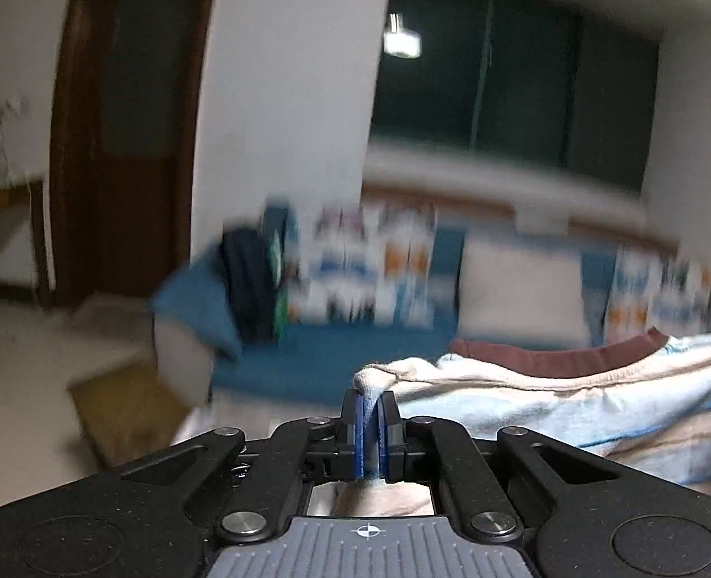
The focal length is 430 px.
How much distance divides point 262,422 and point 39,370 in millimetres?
1632

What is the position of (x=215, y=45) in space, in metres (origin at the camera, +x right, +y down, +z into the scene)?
(-0.650, -1.117, 1.648)

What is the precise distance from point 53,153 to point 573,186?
10.247 ft

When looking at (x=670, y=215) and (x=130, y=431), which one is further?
(x=670, y=215)

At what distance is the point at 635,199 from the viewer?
8.403 feet

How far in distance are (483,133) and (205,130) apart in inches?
65.13

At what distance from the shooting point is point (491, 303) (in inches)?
67.18

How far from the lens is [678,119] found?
2057 millimetres

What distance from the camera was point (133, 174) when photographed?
6.733 ft

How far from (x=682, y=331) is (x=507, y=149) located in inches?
60.48

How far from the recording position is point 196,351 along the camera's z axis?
45.93 inches

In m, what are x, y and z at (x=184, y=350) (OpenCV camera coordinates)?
(-0.499, 0.176, 1.164)

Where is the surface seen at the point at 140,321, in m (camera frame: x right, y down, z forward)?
(-1.150, 0.169, 2.066)

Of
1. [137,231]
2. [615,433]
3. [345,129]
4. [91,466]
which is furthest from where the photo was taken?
[137,231]

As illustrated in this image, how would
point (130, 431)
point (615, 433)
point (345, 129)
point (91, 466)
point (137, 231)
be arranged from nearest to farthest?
point (615, 433)
point (130, 431)
point (91, 466)
point (345, 129)
point (137, 231)

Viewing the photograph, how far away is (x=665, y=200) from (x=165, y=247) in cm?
312.8

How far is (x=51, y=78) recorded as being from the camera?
1607 millimetres

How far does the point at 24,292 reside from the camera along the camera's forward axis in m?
1.954

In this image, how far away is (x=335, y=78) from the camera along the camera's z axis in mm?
1743

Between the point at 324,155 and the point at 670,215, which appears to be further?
the point at 670,215

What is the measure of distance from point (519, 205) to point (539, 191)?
0.209 m

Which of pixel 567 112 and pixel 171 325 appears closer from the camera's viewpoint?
pixel 171 325

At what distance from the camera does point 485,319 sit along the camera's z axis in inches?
65.93
